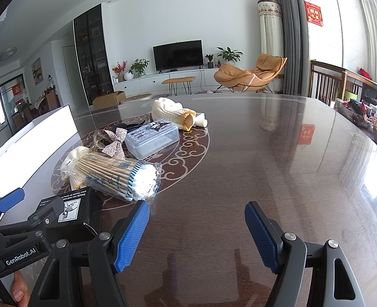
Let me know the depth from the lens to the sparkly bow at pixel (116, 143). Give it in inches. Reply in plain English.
From the viewpoint of this photo, the sparkly bow at pixel (116, 143) is 9.7 inches away.

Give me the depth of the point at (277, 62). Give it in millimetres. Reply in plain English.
Seen from the camera, the point at (277, 62) lies at a depth of 1552 millimetres.

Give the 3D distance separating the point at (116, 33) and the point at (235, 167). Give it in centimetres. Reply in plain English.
The real-world distance between the point at (116, 33) and the point at (235, 167) is approximately 360.2 centimetres.

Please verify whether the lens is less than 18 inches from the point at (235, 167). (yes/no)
yes

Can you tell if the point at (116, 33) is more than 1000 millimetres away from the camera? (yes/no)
yes

